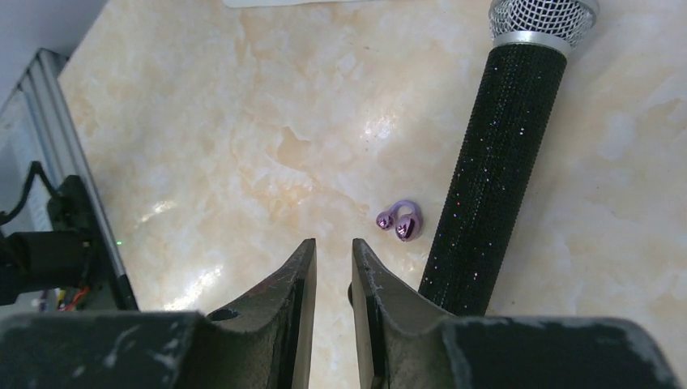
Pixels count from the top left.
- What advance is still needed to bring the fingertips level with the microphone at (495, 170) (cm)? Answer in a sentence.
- The fingertips would draw even with the microphone at (495, 170) after a forward move of 4.6 centimeters.
